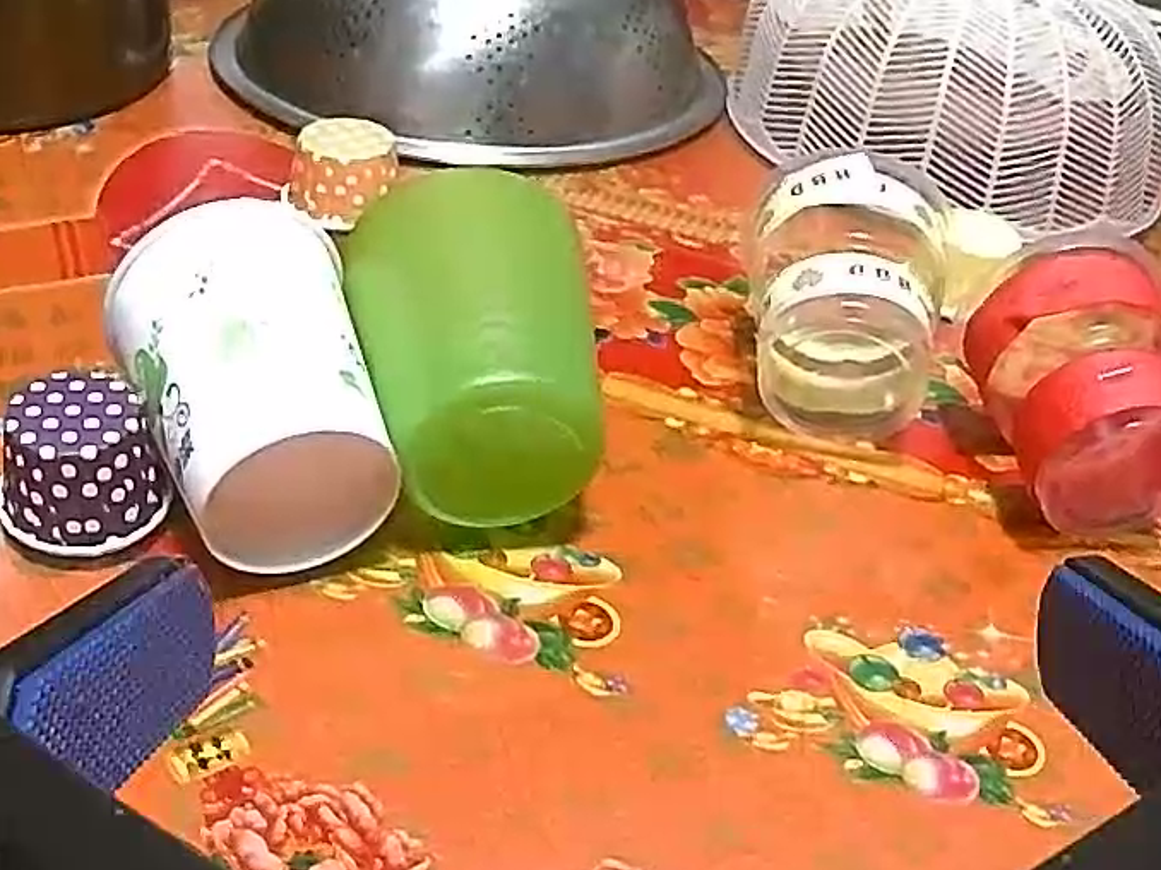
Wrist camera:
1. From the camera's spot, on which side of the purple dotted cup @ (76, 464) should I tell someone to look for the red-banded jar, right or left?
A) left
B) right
B
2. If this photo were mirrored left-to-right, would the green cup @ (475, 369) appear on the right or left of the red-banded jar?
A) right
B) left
A
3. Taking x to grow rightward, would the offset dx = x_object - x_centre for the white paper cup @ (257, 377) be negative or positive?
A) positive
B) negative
B
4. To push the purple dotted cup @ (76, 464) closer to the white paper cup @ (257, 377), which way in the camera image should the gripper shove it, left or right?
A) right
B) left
A
